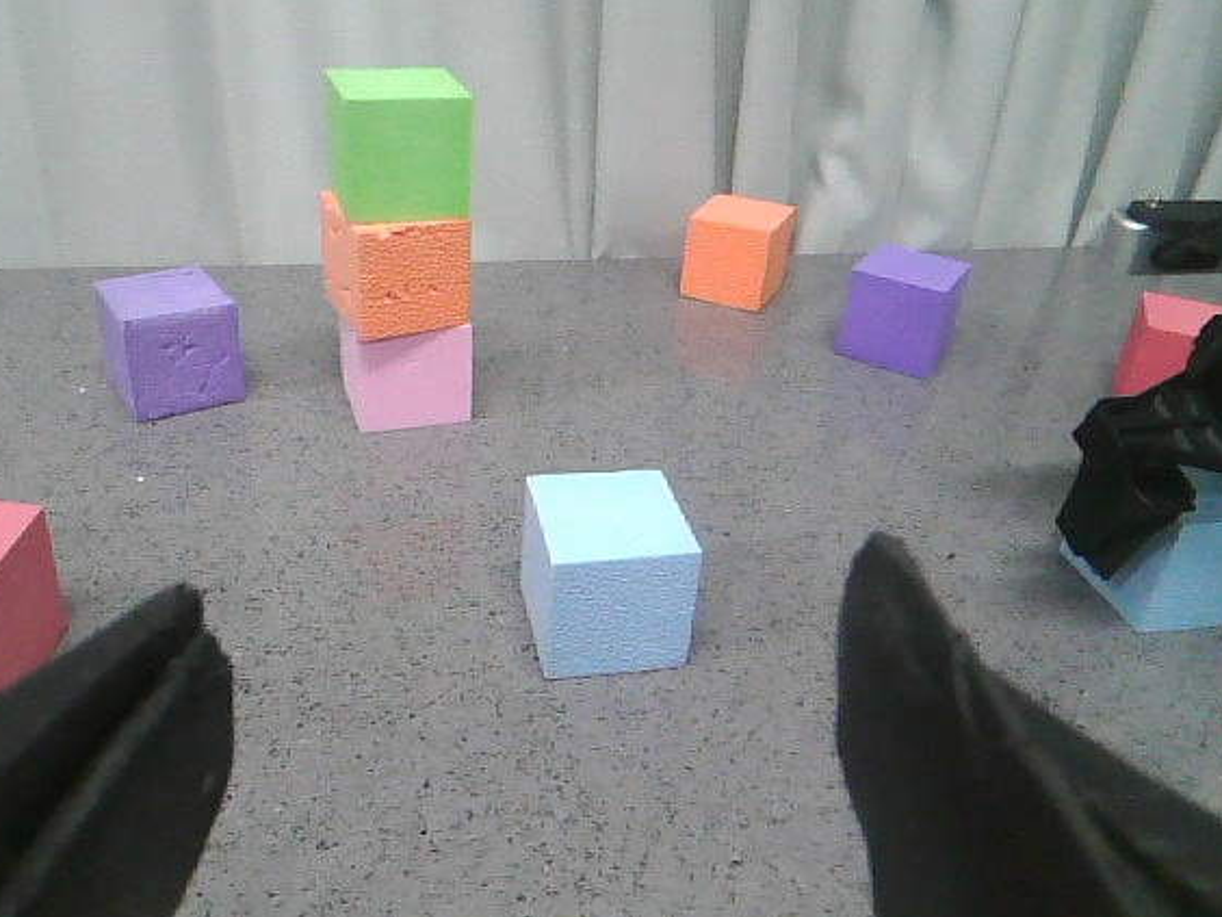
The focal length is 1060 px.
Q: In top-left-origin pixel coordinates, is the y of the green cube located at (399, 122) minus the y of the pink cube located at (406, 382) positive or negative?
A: negative
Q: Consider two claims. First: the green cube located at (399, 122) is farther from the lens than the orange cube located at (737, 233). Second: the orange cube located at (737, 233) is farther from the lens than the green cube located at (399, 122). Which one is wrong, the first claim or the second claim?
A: the first claim
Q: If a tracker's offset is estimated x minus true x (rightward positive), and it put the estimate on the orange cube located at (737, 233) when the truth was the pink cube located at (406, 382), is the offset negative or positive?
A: positive
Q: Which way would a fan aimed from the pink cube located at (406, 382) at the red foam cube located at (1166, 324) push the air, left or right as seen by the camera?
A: right
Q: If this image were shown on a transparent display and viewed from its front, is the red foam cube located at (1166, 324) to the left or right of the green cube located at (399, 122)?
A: right
